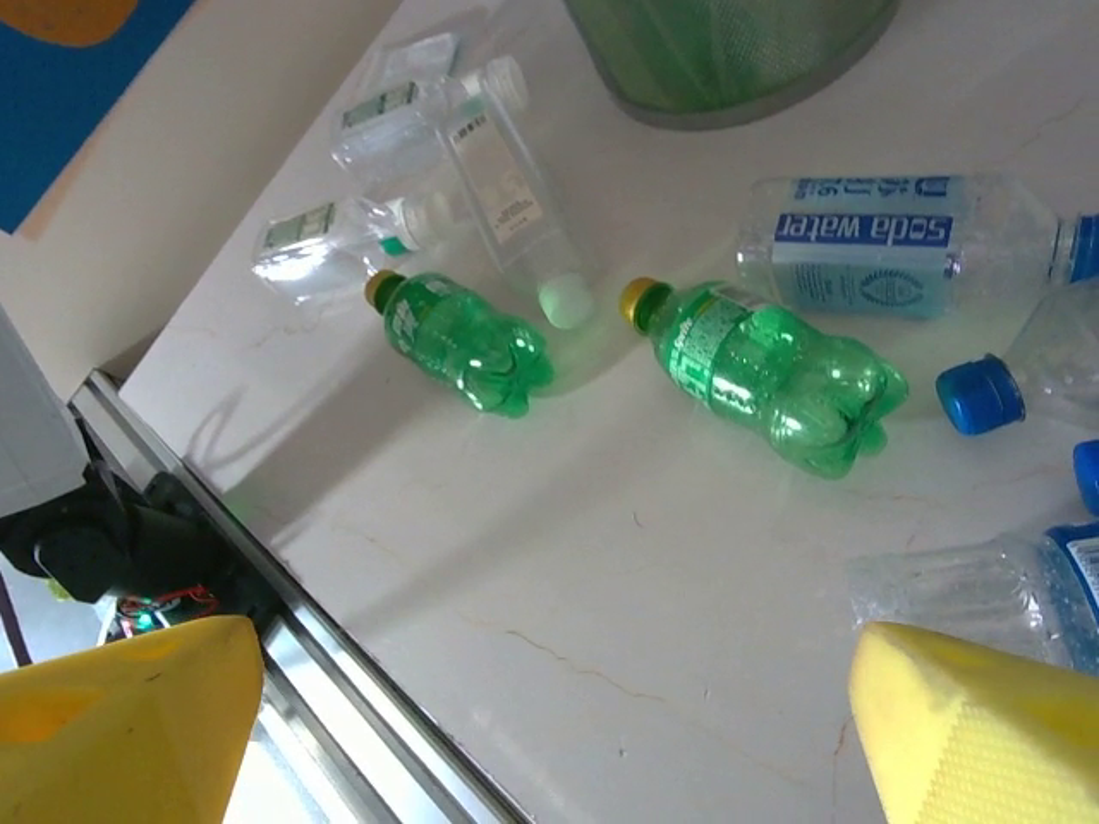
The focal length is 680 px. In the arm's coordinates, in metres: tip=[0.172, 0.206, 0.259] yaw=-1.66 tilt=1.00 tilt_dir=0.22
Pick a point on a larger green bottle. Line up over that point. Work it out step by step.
Larger green bottle: at (807, 387)
Spot straight below the gripper: (792, 717)
Offset right in the image ≈ 0.033 m
Offset up in the image ≈ 0.129 m
Image right, in the arm's axes = (cos(yaw), sin(yaw)) = (cos(-1.66), sin(-1.66)) = (-0.089, -0.996)
Image up, in the arm's axes = (-sin(yaw), cos(yaw)) = (0.996, -0.089)
Move = offset right * image right + offset up * image up = 0.033 * (-0.089, -0.996) + 0.129 * (0.996, -0.089) = (0.126, -0.044) m
Goal = tip + move = (0.172, 0.206) + (0.126, -0.044) = (0.298, 0.162) m
Distance to move = sqrt(0.126^2 + (-0.044)^2) = 0.133 m
Lined up before the move (within 0.02 m)? 0.133 >= 0.02, so no
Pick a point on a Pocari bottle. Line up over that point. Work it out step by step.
Pocari bottle: at (1017, 593)
Spot straight below the gripper: (792, 717)
Offset right in the image ≈ 0.096 m
Offset up in the image ≈ 0.046 m
Image right, in the arm's axes = (cos(yaw), sin(yaw)) = (cos(-1.66), sin(-1.66)) = (-0.089, -0.996)
Image up, in the arm's axes = (-sin(yaw), cos(yaw)) = (0.996, -0.089)
Move = offset right * image right + offset up * image up = 0.096 * (-0.089, -0.996) + 0.046 * (0.996, -0.089) = (0.037, -0.100) m
Goal = tip + move = (0.172, 0.206) + (0.037, -0.100) = (0.209, 0.106) m
Distance to move = sqrt(0.037^2 + (-0.100)^2) = 0.107 m
Lined up before the move (within 0.02 m)? 0.107 >= 0.02, so no
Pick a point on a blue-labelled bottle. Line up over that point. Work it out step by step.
Blue-labelled bottle: at (910, 248)
Spot straight below the gripper: (792, 717)
Offset right in the image ≈ 0.087 m
Offset up in the image ≈ 0.188 m
Image right, in the arm's axes = (cos(yaw), sin(yaw)) = (cos(-1.66), sin(-1.66)) = (-0.089, -0.996)
Image up, in the arm's axes = (-sin(yaw), cos(yaw)) = (0.996, -0.089)
Move = offset right * image right + offset up * image up = 0.087 * (-0.089, -0.996) + 0.188 * (0.996, -0.089) = (0.180, -0.103) m
Goal = tip + move = (0.172, 0.206) + (0.180, -0.103) = (0.352, 0.103) m
Distance to move = sqrt(0.180^2 + (-0.103)^2) = 0.207 m
Lined up before the move (within 0.02 m)? 0.207 >= 0.02, so no
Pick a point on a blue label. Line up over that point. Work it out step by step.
Blue label: at (845, 230)
Spot straight below the gripper: (792, 717)
Offset right in the image ≈ 0.062 m
Offset up in the image ≈ 0.205 m
Image right, in the arm's axes = (cos(yaw), sin(yaw)) = (cos(-1.66), sin(-1.66)) = (-0.089, -0.996)
Image up, in the arm's axes = (-sin(yaw), cos(yaw)) = (0.996, -0.089)
Move = offset right * image right + offset up * image up = 0.062 * (-0.089, -0.996) + 0.205 * (0.996, -0.089) = (0.199, -0.080) m
Goal = tip + move = (0.172, 0.206) + (0.199, -0.080) = (0.371, 0.126) m
Distance to move = sqrt(0.199^2 + (-0.080)^2) = 0.214 m
Lined up before the move (within 0.02 m)? 0.214 >= 0.02, so no
